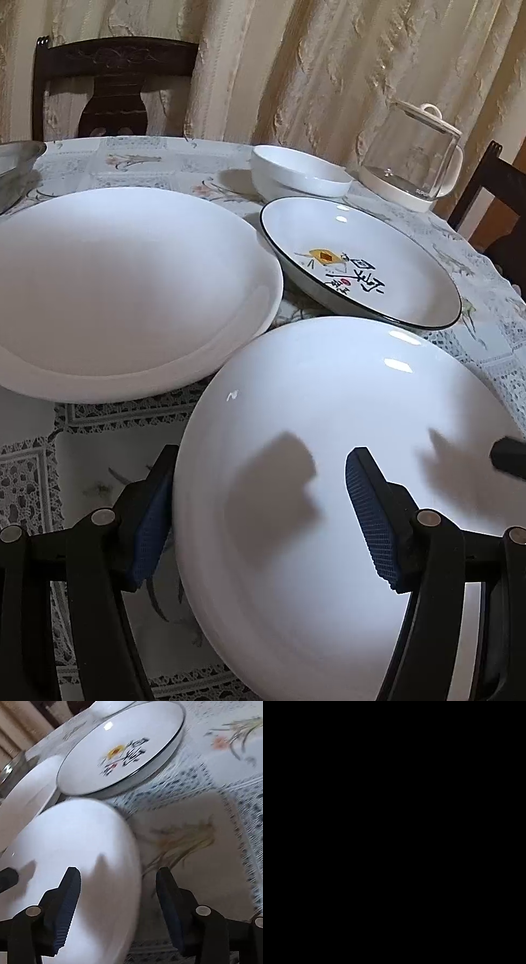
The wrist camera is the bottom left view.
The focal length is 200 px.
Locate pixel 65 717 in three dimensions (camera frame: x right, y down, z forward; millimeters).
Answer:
(-302, -529, 794)

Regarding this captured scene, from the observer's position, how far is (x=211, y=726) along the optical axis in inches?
7.91

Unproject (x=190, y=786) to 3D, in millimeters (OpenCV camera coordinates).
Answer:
(53, -40, 172)

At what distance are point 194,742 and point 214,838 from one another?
0.122m

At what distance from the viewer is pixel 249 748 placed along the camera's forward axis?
6.17 inches

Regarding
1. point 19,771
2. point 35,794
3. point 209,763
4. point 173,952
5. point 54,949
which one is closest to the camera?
point 54,949

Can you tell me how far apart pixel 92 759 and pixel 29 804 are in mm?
155

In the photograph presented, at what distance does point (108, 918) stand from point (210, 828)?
95 mm

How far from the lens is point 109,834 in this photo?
0.499ft

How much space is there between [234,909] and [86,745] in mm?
281

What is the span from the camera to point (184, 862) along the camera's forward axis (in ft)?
0.452

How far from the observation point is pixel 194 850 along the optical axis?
138 mm

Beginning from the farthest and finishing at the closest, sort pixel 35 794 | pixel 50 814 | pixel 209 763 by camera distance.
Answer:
pixel 35 794 → pixel 50 814 → pixel 209 763

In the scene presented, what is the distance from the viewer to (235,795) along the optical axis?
14.2 centimetres

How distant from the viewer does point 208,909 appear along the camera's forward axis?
0.251 ft

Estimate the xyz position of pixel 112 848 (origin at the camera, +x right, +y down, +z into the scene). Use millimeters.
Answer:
(-13, 11, 146)

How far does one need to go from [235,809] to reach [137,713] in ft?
0.678

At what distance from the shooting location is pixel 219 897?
11.2 cm

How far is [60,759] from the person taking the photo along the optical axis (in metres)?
0.314

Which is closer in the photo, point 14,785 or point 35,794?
point 35,794

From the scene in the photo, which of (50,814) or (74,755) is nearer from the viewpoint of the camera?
(50,814)

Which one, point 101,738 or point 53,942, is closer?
point 53,942

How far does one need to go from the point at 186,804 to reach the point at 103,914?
10.7cm
